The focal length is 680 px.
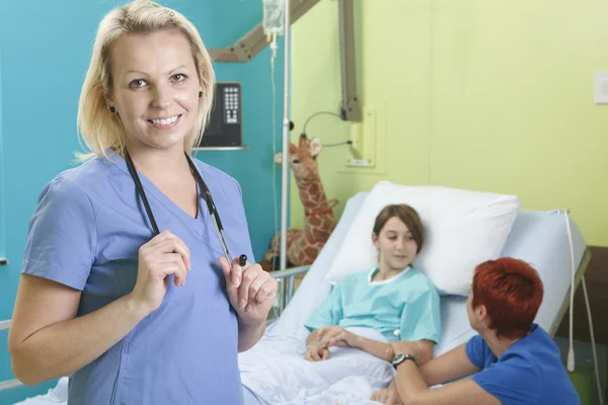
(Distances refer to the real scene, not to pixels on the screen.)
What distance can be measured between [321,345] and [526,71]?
1.48 meters

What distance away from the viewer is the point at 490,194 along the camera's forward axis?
241 centimetres

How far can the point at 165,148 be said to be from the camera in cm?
102

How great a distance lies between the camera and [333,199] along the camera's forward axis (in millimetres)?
3525

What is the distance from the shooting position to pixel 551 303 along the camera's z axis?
2.15m

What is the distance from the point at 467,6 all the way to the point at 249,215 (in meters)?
1.51

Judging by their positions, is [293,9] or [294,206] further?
[294,206]

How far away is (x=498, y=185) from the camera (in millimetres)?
2951

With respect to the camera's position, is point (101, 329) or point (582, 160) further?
point (582, 160)

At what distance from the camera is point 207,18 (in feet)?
10.7

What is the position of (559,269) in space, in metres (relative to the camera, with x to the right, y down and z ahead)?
(0.85, 0.22, 2.25)

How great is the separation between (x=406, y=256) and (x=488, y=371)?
67 centimetres

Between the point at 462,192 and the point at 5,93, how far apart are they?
5.72 ft

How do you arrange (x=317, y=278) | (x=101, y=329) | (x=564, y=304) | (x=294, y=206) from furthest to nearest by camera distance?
(x=294, y=206)
(x=317, y=278)
(x=564, y=304)
(x=101, y=329)

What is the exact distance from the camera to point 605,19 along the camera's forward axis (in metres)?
2.61

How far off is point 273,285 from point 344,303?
1.43 metres

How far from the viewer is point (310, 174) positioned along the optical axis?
131 inches

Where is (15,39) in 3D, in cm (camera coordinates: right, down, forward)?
(-109, -61, 256)

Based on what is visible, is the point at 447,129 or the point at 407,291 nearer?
the point at 407,291

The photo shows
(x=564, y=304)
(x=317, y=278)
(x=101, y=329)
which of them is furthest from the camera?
(x=317, y=278)

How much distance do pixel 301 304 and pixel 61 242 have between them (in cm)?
175

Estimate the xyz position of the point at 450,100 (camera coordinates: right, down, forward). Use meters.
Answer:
(0.66, -0.46, 3.07)

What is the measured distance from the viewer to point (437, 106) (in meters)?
3.12
